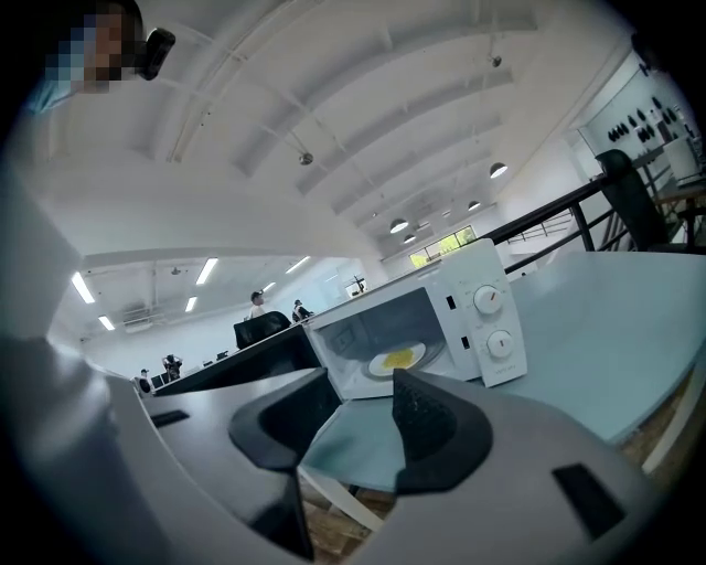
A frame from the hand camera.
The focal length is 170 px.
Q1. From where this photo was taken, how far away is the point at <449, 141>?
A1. 316 centimeters.

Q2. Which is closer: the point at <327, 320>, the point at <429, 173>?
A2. The point at <327, 320>.

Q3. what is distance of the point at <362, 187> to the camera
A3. 420 centimeters.

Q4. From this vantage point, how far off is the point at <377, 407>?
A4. 34 centimeters.

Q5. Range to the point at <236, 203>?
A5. 204 centimeters.

